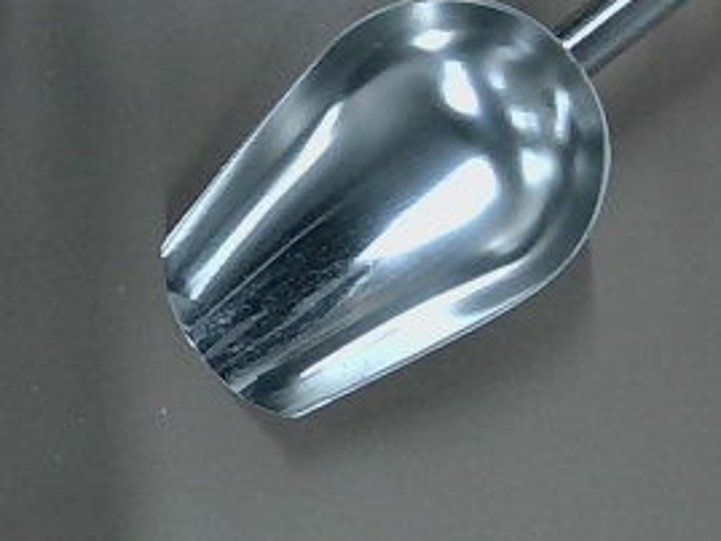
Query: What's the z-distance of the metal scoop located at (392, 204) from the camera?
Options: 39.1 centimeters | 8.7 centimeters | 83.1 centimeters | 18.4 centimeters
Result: 39.1 centimeters
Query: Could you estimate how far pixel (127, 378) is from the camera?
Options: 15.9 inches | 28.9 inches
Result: 15.9 inches
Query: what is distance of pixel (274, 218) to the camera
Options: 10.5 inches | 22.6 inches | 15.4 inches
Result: 15.4 inches
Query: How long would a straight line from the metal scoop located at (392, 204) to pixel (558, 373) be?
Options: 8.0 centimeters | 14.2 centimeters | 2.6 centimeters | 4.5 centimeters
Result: 8.0 centimeters
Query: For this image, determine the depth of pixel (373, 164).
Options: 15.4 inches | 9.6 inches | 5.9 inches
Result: 15.4 inches
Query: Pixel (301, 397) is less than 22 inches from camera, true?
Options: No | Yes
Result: Yes
